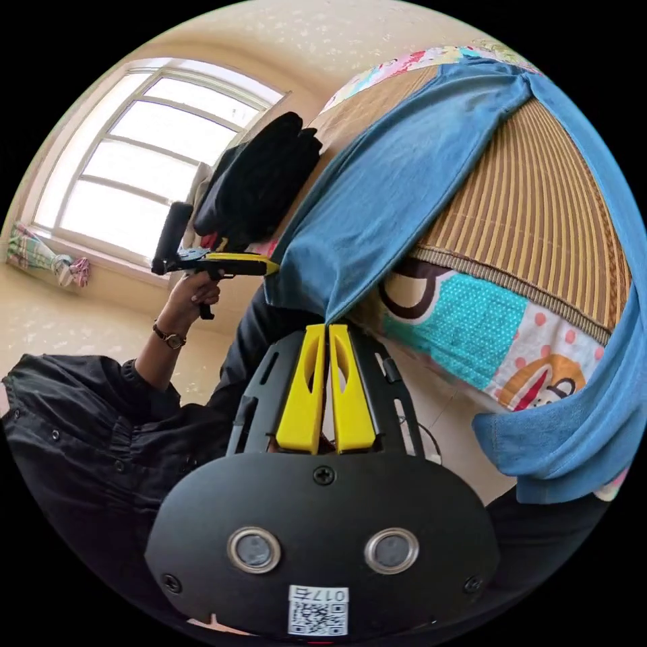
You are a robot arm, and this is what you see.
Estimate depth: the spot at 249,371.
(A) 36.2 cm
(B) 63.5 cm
A
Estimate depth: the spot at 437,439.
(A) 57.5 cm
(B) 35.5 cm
A
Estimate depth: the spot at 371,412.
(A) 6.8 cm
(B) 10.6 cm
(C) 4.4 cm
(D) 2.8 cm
A
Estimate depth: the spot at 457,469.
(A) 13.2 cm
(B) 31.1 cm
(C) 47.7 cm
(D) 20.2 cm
C
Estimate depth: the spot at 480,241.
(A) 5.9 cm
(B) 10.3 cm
B
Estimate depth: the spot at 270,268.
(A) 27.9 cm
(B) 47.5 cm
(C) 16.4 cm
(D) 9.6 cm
A
